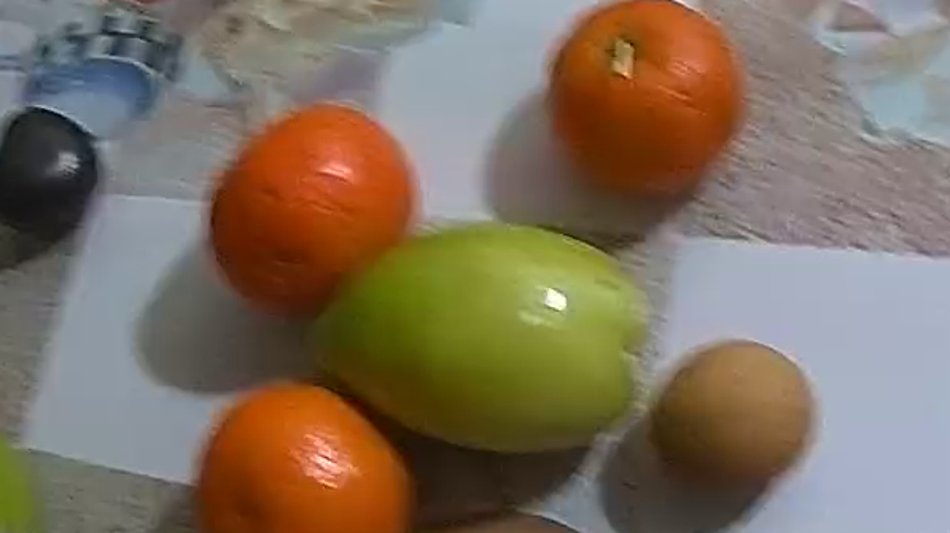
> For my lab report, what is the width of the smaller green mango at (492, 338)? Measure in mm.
Roughly 49 millimetres
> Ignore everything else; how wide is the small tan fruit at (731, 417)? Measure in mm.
Roughly 25 millimetres
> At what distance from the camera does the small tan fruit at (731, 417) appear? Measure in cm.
Roughly 14.7 centimetres
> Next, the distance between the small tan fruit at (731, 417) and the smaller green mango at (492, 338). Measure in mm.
Roughly 39 millimetres
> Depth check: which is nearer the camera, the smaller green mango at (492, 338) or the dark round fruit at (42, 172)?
The smaller green mango
